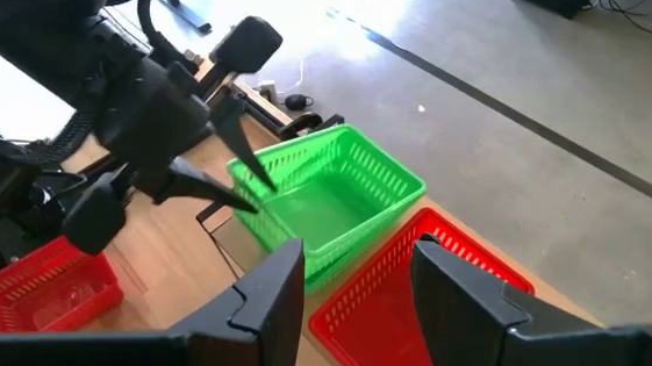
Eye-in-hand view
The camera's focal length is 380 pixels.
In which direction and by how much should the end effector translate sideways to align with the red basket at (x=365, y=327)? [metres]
0.028 to the right
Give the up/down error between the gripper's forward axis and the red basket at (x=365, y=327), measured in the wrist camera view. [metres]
0.192 down
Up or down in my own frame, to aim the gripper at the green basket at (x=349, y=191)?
down
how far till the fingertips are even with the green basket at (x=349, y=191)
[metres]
0.360
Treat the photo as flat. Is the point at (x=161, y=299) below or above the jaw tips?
below
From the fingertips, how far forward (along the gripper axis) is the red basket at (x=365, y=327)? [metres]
0.190
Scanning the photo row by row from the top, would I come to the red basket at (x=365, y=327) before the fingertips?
no
